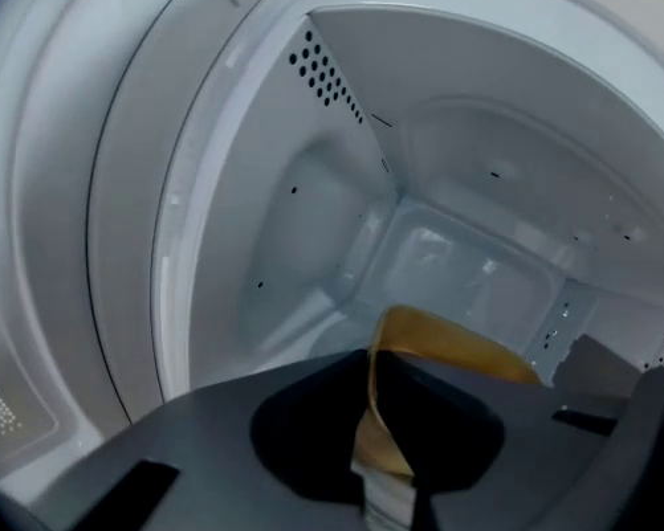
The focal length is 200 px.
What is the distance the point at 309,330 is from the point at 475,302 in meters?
0.215

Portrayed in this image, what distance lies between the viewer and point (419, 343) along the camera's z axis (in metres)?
0.154

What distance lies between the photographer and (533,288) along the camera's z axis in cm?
18.3

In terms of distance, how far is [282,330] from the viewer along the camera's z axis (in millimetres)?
149

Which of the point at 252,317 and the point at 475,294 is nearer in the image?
the point at 252,317

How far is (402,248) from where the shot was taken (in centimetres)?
26.9

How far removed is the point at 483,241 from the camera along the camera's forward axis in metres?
0.213

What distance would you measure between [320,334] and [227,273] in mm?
135

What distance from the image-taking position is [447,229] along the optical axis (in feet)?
0.770

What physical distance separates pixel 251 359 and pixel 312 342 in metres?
0.067

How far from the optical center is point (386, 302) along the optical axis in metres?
0.285

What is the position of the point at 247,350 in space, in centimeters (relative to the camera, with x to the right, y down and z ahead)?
(-5.0, 4.8, 11.0)

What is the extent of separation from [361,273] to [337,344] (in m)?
0.125

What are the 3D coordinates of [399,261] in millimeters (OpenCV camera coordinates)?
(96, -5, 273)

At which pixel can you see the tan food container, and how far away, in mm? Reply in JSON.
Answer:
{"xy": [452, 346], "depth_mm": 151}

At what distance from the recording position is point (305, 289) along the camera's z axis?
167 mm

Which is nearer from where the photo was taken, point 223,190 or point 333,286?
point 223,190

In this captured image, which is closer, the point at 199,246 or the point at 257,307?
the point at 199,246
